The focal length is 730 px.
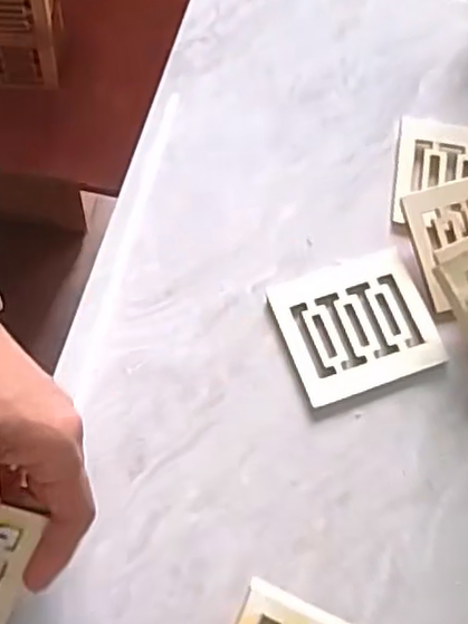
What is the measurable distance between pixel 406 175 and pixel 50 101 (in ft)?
1.30

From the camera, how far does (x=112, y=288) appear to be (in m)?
0.40

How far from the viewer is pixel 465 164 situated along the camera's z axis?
446 mm

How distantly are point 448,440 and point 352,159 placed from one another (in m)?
0.17

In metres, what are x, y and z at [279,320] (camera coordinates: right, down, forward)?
(0.024, 0.003, 0.411)

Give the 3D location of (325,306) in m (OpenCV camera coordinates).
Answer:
(0.050, -0.005, 0.415)

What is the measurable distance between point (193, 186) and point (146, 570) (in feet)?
0.69

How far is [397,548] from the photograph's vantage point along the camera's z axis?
0.39 meters

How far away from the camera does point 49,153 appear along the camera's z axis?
0.68 metres

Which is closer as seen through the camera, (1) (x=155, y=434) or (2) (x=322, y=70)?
(1) (x=155, y=434)

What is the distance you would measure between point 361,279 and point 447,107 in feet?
0.43

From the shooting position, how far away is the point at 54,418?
12.07 inches

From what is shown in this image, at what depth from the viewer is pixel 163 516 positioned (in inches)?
14.91

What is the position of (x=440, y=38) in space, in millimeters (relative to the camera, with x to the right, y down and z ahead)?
(134, -180, 473)

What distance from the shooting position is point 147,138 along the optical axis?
429 mm

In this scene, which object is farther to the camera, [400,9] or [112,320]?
[400,9]

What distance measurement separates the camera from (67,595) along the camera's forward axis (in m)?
0.36

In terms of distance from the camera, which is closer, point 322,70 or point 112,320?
point 112,320

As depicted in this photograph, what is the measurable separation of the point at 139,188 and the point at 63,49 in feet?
1.13

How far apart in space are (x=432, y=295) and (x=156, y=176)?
172 millimetres

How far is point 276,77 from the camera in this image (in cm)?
45.1
